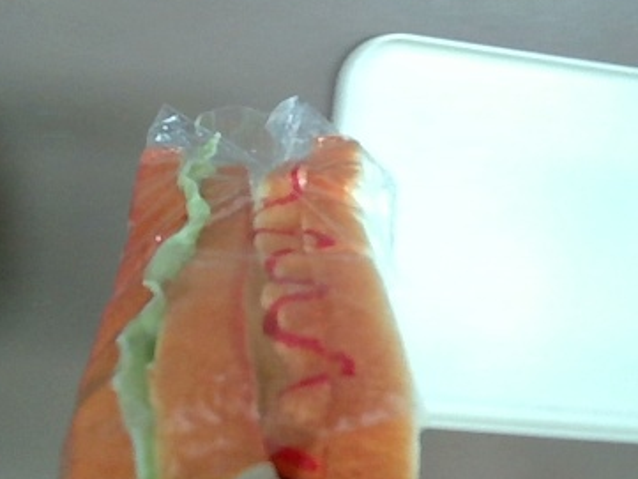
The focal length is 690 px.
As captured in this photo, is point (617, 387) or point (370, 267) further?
point (617, 387)

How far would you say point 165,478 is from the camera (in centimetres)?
8.0

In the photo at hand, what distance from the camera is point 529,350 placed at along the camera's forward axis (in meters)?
0.486

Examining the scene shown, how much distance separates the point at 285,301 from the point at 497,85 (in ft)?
1.201

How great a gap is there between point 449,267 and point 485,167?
72 millimetres

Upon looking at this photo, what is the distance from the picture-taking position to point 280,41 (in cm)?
41.5

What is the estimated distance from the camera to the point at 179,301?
0.323 ft

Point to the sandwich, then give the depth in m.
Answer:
(234,370), 0.089 m

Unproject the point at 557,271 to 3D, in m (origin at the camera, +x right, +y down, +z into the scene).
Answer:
(0.164, 0.022, 0.468)

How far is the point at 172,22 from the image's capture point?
16.08 inches

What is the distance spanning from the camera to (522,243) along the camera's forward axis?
46.0 centimetres

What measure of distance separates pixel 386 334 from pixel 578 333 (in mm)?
429

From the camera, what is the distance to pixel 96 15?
1.328ft

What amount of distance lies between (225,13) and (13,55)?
12.9 cm

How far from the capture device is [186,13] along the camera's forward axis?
0.407 metres

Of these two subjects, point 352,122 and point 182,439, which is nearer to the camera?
point 182,439

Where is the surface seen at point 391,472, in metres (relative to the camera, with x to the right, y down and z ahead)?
(0.009, 0.029, 0.085)

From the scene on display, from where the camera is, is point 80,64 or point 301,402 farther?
point 80,64
